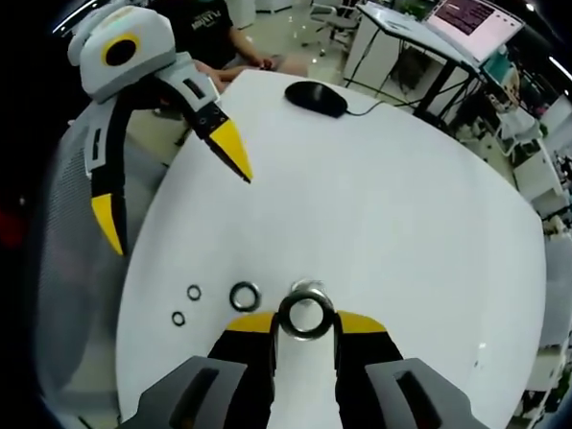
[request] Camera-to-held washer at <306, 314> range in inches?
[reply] 7.9
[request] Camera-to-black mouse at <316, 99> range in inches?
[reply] 11.6
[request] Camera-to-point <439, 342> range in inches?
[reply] 7.3
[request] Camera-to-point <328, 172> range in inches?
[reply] 10.5
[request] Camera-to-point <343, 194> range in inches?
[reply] 10.1
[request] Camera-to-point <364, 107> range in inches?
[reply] 12.9
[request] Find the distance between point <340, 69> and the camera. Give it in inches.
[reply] 68.0
